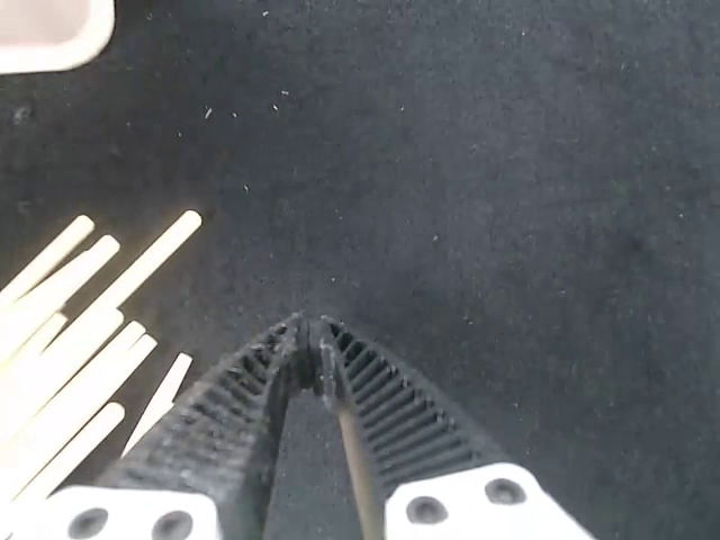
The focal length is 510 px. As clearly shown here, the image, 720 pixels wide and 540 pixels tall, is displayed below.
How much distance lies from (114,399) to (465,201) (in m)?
0.12

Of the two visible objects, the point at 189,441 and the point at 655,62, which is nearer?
the point at 189,441

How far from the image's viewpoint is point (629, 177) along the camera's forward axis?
16.6cm

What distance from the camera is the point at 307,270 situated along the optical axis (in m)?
0.16

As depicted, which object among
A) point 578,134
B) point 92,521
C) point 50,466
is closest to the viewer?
point 92,521

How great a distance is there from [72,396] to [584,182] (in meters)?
0.17

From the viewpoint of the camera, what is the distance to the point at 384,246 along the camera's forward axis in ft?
0.53

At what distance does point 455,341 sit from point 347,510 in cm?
5.9

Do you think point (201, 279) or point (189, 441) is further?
point (201, 279)

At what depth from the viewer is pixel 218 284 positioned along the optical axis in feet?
0.53

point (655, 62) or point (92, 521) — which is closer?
point (92, 521)

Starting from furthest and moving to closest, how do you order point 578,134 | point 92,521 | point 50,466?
point 578,134
point 50,466
point 92,521

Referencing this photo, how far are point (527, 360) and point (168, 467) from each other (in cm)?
11.1

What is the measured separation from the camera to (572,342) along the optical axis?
6.22 inches

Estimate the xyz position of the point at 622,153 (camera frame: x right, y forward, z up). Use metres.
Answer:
(0.088, 0.167, 0.036)

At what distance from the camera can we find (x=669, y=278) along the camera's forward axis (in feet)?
0.53

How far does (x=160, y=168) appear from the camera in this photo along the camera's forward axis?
0.17 m

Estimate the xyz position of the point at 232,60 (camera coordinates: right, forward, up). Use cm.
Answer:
(-4.1, 17.2, 6.8)

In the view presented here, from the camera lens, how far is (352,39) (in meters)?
0.17

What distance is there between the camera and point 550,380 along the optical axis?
156 mm

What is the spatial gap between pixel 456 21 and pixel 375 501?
155 millimetres

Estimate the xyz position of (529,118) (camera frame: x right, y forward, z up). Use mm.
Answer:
(58, 169, 47)
